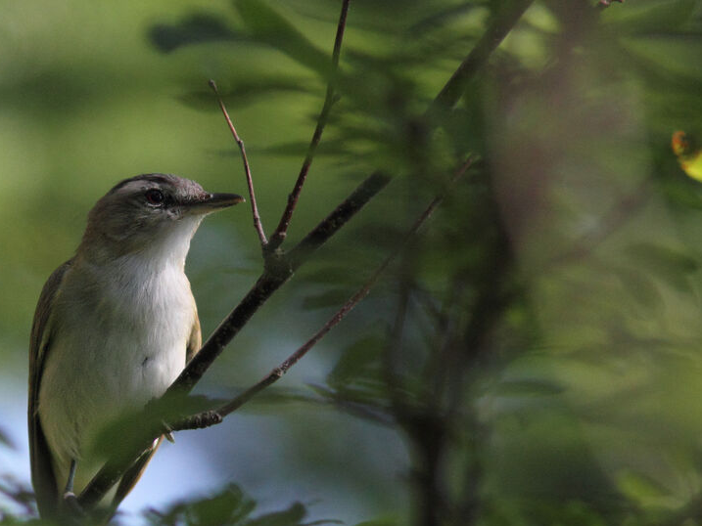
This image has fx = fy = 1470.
<question>Camera distance of the thin bare twig located at (323, 330)? Report lengths in mm. Number only.</question>
<answer>391</answer>
<question>What's the z-distance of the spot at (498, 109) from the camera? Report lengths in mm. Number only.</question>
<answer>323</answer>
<question>Using depth, how far is the thin bare twig located at (323, 330) from the spot at (491, 274)? Report lengths in mm. Number only.</question>
<answer>83</answer>
<question>200 mm — is the spot at (598, 65) closer than that to the camera? Answer yes or no.</question>
<answer>No</answer>
<question>I want to know how far the spot at (498, 109) is from the spot at (448, 252). Report lengths in mm. Number only.</question>
<answer>33</answer>
<question>Check whether the distance from the camera to the spot at (448, 252) exceeds 180 mm. Answer yes or no.</question>
<answer>Yes</answer>
<question>Let me know the depth of the spot at (491, 274). Report lengths in mm. Number only.</question>
<answer>316</answer>
